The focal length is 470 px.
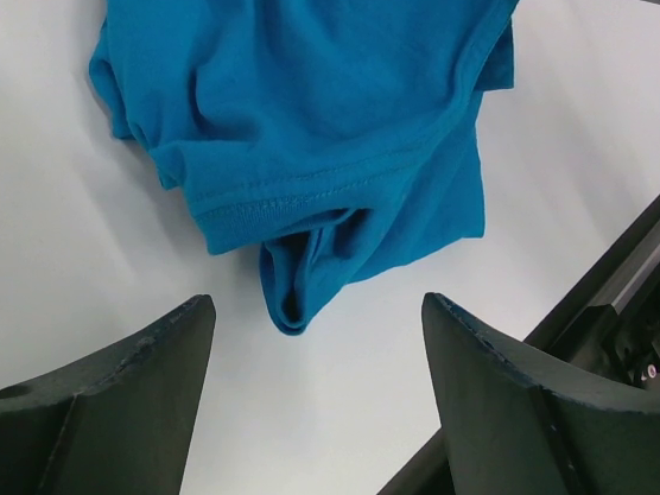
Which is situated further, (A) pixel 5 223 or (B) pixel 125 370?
(A) pixel 5 223

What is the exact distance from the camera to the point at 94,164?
0.20 meters

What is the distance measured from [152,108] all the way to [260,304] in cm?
9.9

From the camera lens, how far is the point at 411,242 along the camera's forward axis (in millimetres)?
236

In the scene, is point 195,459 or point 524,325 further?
point 524,325

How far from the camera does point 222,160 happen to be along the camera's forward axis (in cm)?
15.9

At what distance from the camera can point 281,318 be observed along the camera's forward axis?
194 mm

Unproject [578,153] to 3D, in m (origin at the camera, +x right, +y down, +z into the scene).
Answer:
(0.198, -0.075, 0.372)

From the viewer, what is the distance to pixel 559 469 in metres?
0.07

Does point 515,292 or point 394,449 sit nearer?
point 394,449

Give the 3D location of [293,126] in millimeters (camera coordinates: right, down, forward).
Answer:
(-14, -46, 177)

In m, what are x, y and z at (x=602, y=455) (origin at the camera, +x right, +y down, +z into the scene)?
(0.033, 0.025, 0.057)

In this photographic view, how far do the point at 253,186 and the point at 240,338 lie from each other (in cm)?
8.6

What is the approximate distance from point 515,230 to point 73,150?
27.0cm

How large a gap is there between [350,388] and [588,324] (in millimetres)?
210

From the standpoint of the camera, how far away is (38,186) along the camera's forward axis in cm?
18.5

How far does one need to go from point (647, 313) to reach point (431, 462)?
0.737 feet

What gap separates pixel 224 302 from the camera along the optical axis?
214 millimetres

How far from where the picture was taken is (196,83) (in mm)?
177

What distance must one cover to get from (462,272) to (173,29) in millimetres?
207

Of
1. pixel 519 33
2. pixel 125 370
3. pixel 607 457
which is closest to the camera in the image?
pixel 607 457

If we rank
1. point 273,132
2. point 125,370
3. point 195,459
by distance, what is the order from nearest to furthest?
point 125,370 < point 273,132 < point 195,459

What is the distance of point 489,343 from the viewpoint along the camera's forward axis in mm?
101
